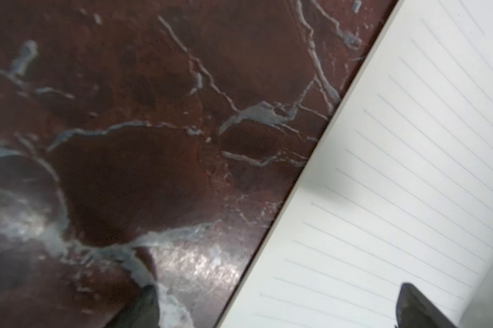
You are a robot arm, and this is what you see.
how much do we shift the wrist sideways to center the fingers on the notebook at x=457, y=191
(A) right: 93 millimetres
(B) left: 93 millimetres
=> A
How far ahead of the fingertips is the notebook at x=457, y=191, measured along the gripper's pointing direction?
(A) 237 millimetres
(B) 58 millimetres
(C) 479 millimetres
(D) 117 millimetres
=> B
